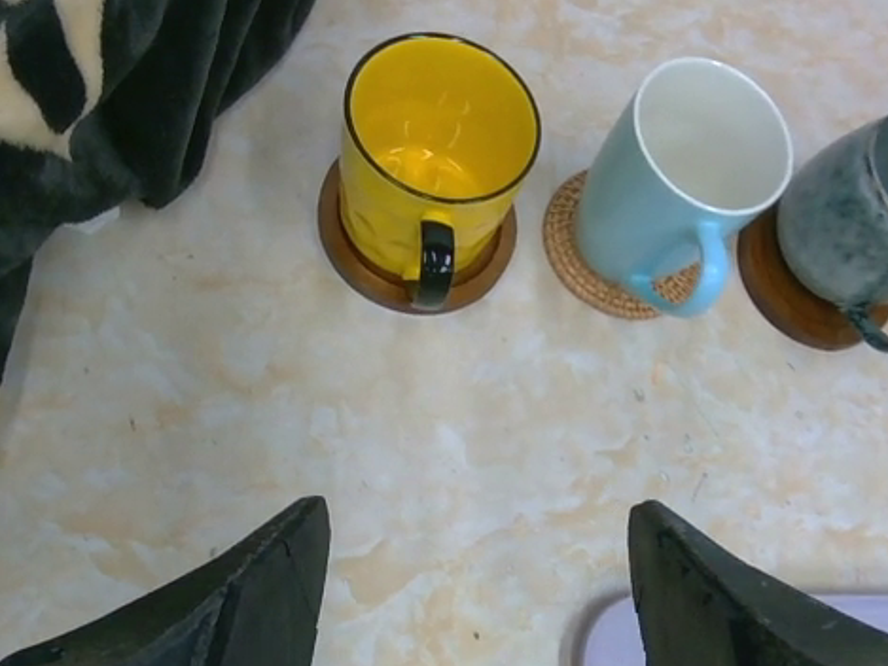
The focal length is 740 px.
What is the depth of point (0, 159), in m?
0.239
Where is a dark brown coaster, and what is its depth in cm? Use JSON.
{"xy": [387, 290], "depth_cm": 38.7}
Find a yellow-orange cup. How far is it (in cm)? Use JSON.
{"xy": [442, 125], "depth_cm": 38.5}
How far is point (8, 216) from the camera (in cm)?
25.8
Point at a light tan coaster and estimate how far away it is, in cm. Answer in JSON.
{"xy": [568, 263], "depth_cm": 42.2}
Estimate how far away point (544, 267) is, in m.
0.424
